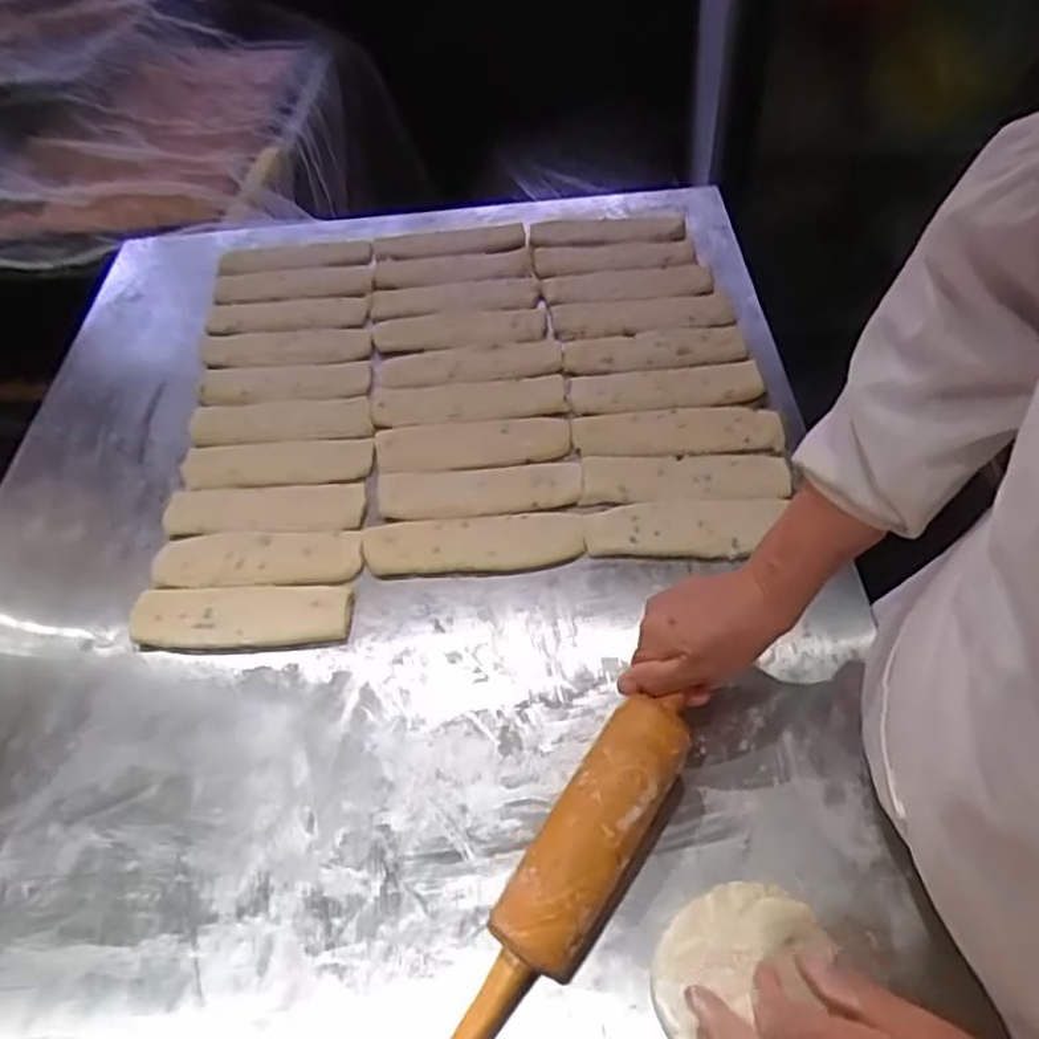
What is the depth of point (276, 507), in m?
0.714
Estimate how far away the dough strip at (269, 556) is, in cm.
68.1
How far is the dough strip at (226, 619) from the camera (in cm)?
64.4
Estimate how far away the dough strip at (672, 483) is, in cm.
70.0
